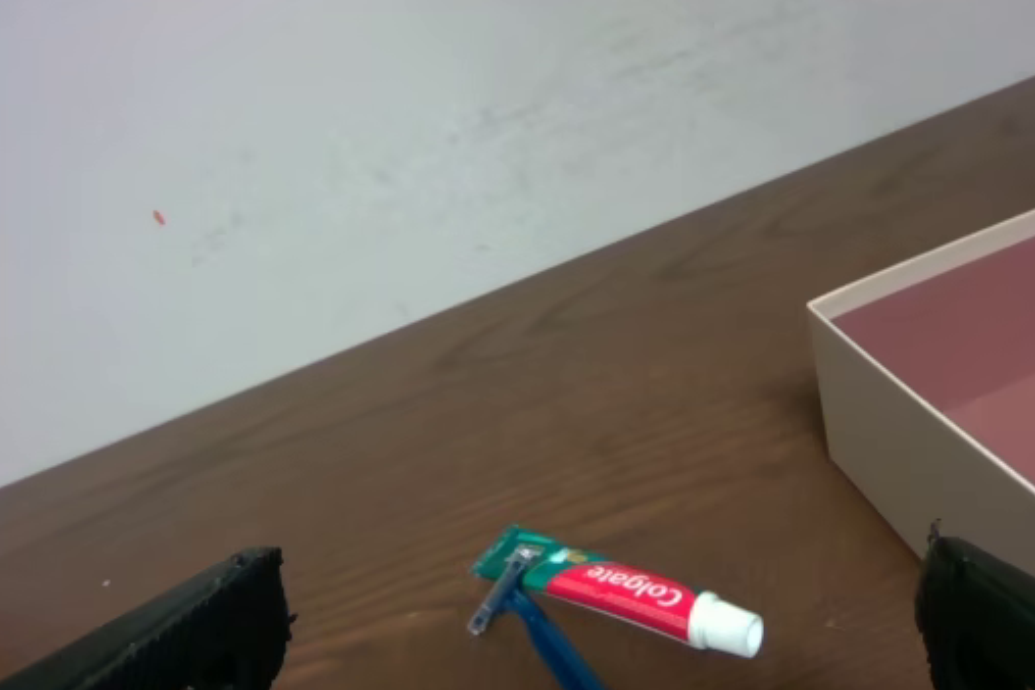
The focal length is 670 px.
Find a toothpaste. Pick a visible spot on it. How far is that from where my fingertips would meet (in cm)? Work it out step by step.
Where the fingertips would meet: pixel (582, 576), depth ~ 9.5 cm
Toothpaste: pixel (572, 574), depth ~ 29.4 cm
Forward = object depth - fingertip depth = 29.4 - 9.5 = 19.9 cm
Right of the fingertips ~ -0.6 cm
Down from the fingertips ~ 6.9 cm
Total distance = sqrt(forward**2 + right**2 + down**2) = sqrt(19.9**2 + (-0.6)**2 + 6.9**2) = 21.1 cm
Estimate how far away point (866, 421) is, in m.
0.267
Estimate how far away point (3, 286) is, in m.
0.532
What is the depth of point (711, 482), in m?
0.340
